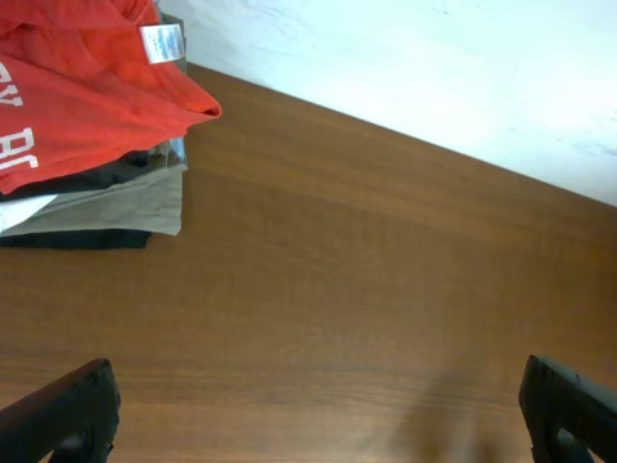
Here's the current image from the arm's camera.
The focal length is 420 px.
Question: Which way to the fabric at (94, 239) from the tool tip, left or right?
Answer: left

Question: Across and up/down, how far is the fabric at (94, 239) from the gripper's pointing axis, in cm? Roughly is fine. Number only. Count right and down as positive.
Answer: (-24, 13)

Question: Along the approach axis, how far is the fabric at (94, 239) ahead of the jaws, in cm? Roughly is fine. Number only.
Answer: 32

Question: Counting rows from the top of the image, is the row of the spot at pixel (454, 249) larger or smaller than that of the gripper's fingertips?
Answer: smaller

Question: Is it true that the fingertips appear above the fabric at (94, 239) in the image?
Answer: no

